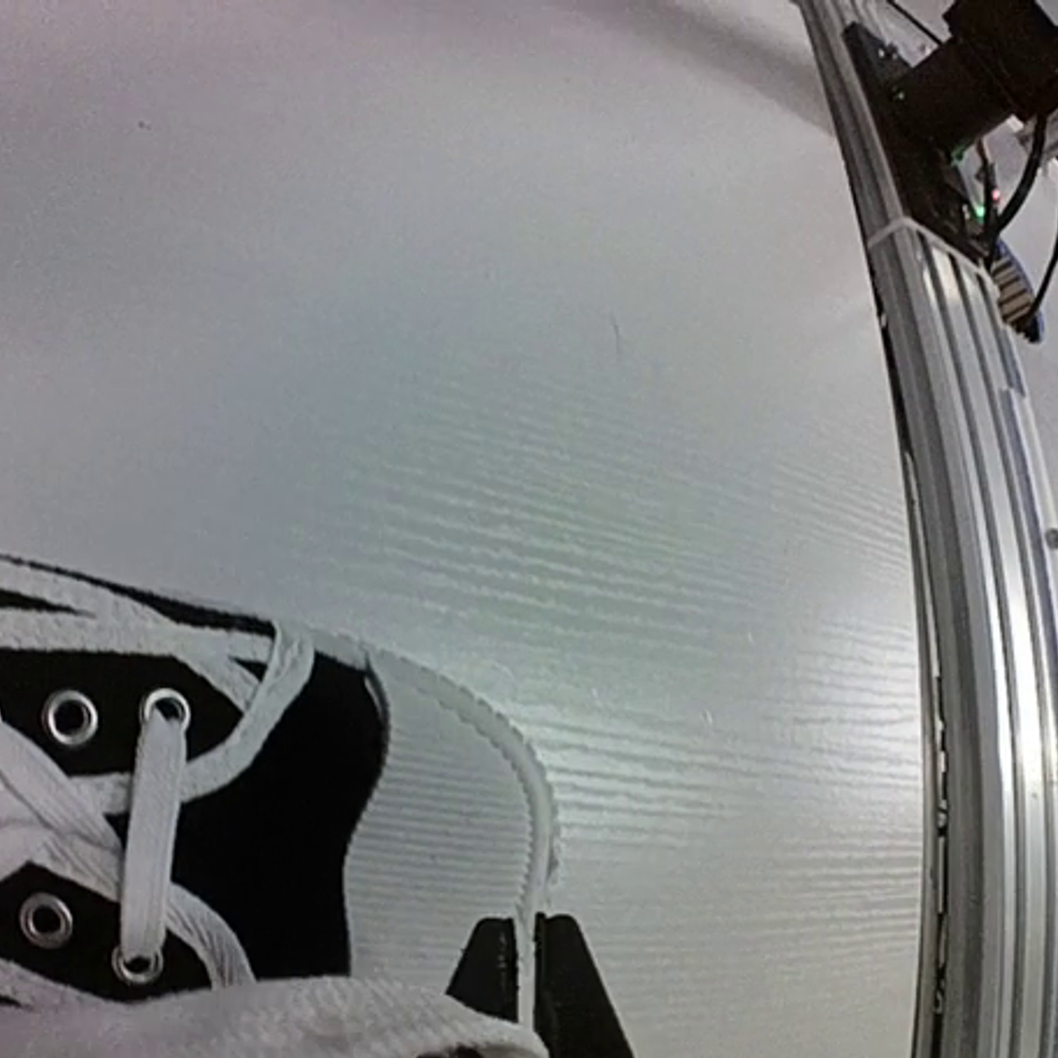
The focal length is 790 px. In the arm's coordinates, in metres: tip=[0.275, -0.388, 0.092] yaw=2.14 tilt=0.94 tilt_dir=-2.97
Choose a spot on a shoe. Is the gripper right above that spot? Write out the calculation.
Shoe: pixel (145, 847)
Spot straight below the gripper: (384, 919)
Gap right in the image ≈ -0.047 m
Gap up in the image ≈ 0.011 m
Image right, in the arm's axes = (cos(yaw), sin(yaw)) = (cos(2.14), sin(2.14)) = (-0.539, 0.842)
Image up, in the arm's axes = (-sin(yaw), cos(yaw)) = (-0.842, -0.539)
Move = gap right * image right + gap up * image up = -0.047 * (-0.539, 0.842) + 0.011 * (-0.842, -0.539) = (0.016, -0.046) m
Target = tip + move = (0.275, -0.388) + (0.016, -0.046) = (0.291, -0.434) m
Distance to move = sqrt(0.016^2 + (-0.046)^2) = 0.049 m
Lined up (within 0.02 m)? 0.049 >= 0.02, so no
